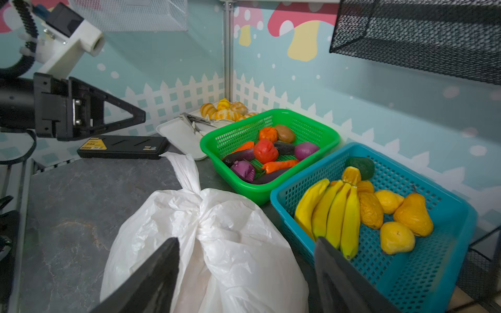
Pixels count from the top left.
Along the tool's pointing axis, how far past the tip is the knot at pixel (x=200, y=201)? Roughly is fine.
13 cm
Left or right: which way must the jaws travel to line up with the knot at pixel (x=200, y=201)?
Left
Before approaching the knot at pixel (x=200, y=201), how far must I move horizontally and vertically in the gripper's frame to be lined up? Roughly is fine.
Left 6 cm and down 9 cm
